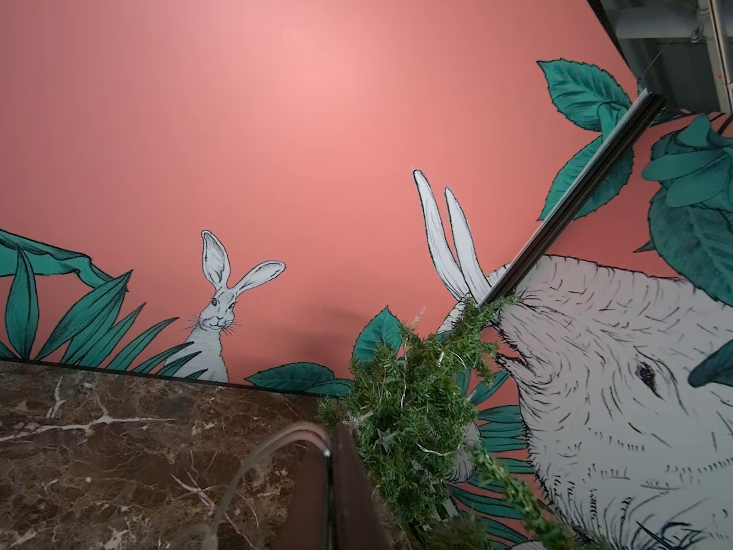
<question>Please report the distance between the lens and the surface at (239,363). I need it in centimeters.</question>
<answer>Depth: 65.1 cm.</answer>
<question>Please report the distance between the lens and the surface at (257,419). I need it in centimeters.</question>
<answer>Depth: 61.2 cm.</answer>
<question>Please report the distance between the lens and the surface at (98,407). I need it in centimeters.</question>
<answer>Depth: 44.1 cm.</answer>
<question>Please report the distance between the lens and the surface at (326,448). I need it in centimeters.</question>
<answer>Depth: 8.3 cm.</answer>
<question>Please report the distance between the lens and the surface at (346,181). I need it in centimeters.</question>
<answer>Depth: 56.4 cm.</answer>
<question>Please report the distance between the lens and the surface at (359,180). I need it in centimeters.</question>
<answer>Depth: 57.6 cm.</answer>
